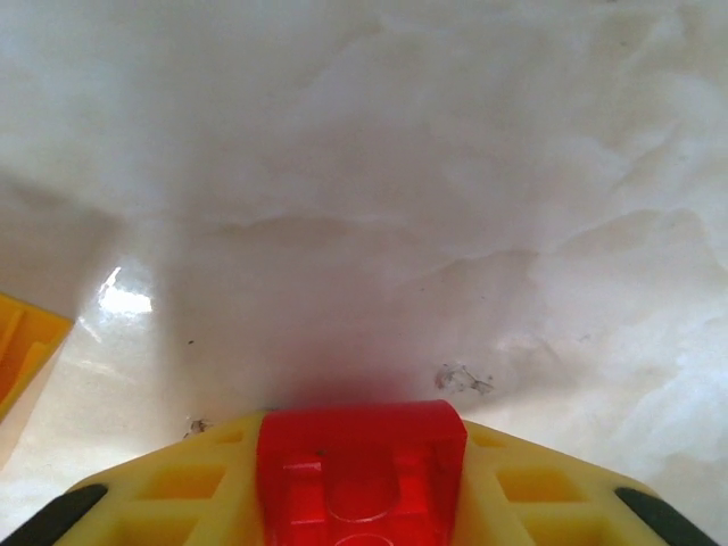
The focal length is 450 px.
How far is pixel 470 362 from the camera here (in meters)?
0.09

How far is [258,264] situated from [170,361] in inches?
1.03

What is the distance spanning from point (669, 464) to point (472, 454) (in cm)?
8.6

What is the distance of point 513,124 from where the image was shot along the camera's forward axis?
7.3 cm

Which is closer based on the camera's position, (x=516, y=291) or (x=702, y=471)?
(x=516, y=291)

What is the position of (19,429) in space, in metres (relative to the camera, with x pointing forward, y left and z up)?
(0.085, 0.065, -0.029)

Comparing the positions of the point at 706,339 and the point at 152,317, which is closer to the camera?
the point at 152,317

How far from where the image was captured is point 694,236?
0.09 m

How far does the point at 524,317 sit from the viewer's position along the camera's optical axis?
9.1 centimetres

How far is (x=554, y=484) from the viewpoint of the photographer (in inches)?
2.73

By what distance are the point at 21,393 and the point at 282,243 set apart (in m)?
0.05

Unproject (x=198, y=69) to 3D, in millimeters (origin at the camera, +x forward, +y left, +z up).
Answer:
(62, 22, 29)

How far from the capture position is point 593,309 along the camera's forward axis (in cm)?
9.3

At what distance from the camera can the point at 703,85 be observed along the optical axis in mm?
74

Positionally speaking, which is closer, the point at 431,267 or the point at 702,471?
the point at 431,267

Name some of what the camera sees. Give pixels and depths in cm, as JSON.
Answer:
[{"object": "red brick", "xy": [362, 454], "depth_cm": 7.2}, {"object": "tabletop", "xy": [455, 171], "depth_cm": 7.5}]

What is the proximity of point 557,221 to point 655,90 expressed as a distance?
2.6 centimetres

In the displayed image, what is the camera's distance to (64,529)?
5.4 centimetres
